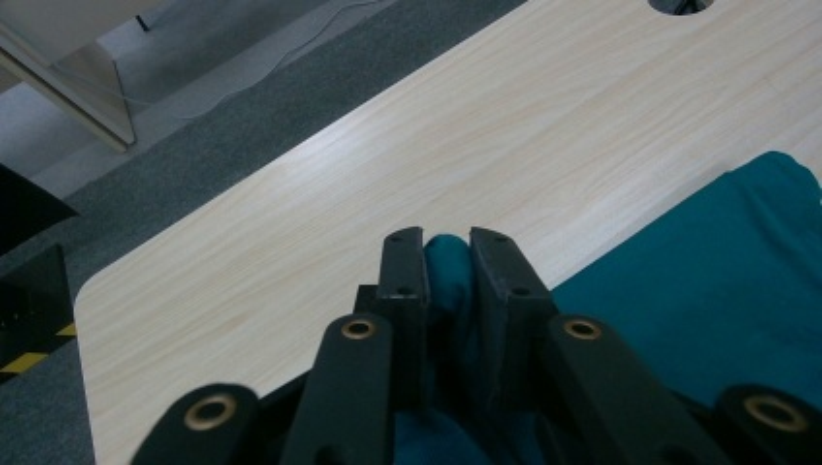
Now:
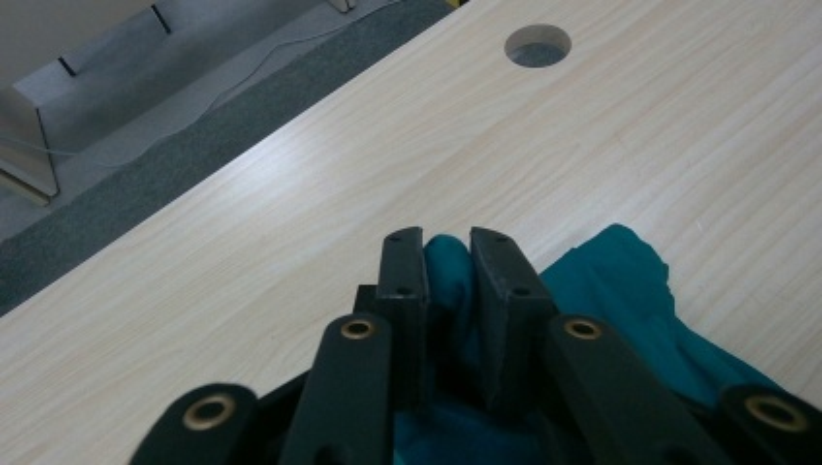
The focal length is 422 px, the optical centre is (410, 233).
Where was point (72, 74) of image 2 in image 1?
[146, 30]
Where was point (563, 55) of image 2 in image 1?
[709, 3]
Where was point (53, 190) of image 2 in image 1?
[131, 139]
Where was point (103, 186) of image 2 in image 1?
[176, 137]
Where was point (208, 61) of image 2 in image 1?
[275, 20]
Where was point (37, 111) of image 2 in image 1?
[115, 64]
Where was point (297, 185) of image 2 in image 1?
[448, 114]
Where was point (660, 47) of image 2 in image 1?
out of view
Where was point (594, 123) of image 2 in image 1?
[740, 67]
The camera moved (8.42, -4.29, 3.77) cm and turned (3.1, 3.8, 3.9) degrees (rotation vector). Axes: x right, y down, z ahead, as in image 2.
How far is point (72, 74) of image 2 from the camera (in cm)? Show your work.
Match in image 1: (146, 30)
Lens distortion: small
Without the rotation = (146, 30) rotated by (-3.1, -3.8, -3.9) degrees = (99, 68)
Shift in x = 99 - 72 = 27 px
Pixels from centre = 99 - 410 = -311 px
Depth = (focal length * move right - pixels from centre * move ahead) / shift = (422 * 8.42 - (-311) * 3.77) / 27 = (3553.24 - (-1172.47)) / 27 = 4725.71 / 27 = 175.0 cm
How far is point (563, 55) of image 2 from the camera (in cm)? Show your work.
Match in image 1: (709, 3)
Lens distortion: small
Without the rotation = (709, 3) rotated by (-3.1, -3.8, -3.9) degrees = (647, 23)
Shift in x = 647 - 563 = 84 px
Pixels from centre = 647 - 410 = 237 px
Depth = (focal length * move right - pixels from centre * move ahead) / shift = (422 * 8.42 - 237 * 3.77) / 84 = (3553.24 - 893.49) / 84 = 2659.75 / 84 = 31.7 cm
